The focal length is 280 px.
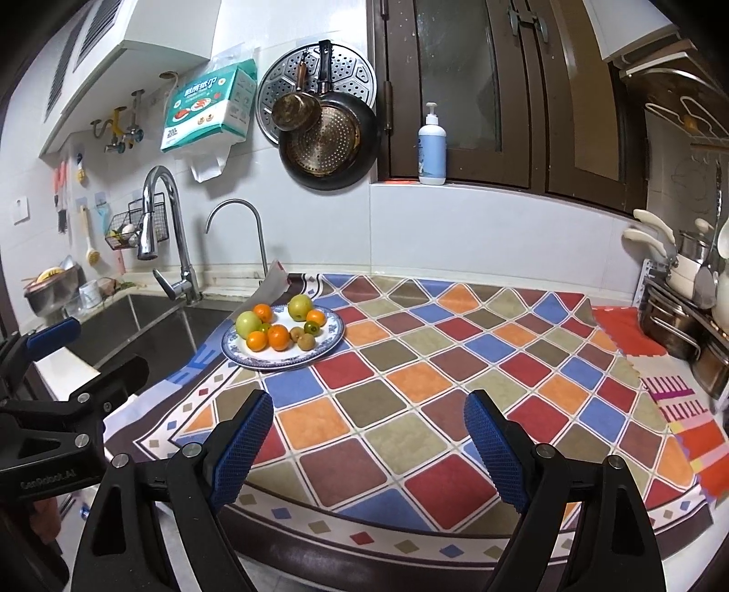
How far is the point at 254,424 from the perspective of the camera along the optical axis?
0.090 meters

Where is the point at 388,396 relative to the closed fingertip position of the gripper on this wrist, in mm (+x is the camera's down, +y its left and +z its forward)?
(71, -24, 221)

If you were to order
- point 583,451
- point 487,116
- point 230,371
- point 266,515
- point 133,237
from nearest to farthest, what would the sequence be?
point 266,515 < point 583,451 < point 230,371 < point 487,116 < point 133,237

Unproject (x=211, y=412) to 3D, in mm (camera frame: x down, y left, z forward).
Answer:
(131, 207, 312)

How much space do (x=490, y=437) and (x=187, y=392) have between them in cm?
41.1

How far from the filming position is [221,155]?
1.715 ft

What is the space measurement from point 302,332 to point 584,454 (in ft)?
1.490

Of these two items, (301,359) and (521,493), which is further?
(301,359)

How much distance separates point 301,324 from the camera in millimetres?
520

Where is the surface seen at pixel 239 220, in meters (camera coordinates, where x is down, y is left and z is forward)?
(-0.245, 0.342, 0.661)

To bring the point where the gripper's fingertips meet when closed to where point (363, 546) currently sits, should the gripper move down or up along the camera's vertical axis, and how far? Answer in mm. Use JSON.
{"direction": "down", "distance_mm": 158}

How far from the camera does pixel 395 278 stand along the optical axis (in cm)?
61.8

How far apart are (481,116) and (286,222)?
0.542m

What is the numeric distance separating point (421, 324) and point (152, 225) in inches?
22.20

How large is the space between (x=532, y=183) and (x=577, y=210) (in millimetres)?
126

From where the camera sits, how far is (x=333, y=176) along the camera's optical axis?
1.762ft

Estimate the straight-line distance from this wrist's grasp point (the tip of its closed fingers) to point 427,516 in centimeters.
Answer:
17.0

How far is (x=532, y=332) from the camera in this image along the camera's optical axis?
47.9 cm

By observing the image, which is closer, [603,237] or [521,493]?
[521,493]

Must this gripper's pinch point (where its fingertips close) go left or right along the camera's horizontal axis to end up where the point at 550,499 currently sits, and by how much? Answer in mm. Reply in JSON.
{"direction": "right", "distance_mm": 46}

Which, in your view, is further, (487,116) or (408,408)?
(487,116)

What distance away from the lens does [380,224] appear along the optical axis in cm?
59.9

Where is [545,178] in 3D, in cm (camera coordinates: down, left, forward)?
(-32.3, -42.5, 52.2)

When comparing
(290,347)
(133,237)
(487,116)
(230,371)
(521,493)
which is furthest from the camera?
(133,237)

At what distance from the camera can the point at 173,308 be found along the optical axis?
2.160 ft

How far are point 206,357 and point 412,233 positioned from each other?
49.0cm

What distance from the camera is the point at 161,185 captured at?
0.651 m
